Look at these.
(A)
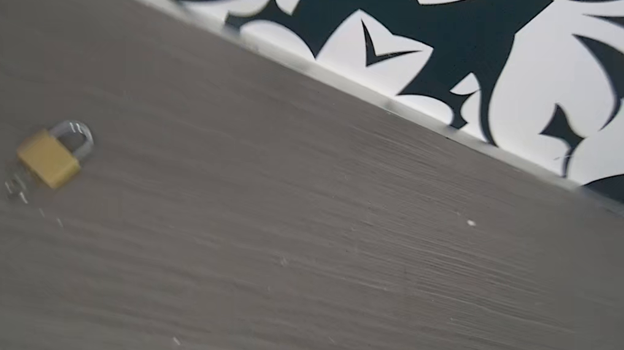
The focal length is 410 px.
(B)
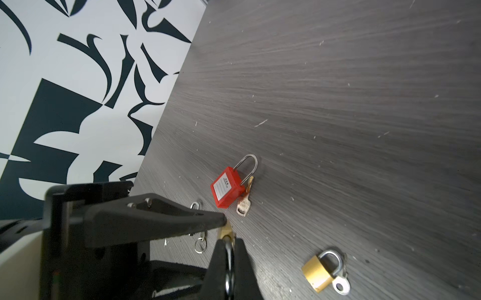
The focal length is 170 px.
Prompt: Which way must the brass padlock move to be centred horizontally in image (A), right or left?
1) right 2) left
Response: 1

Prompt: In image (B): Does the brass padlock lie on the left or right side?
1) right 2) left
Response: 1

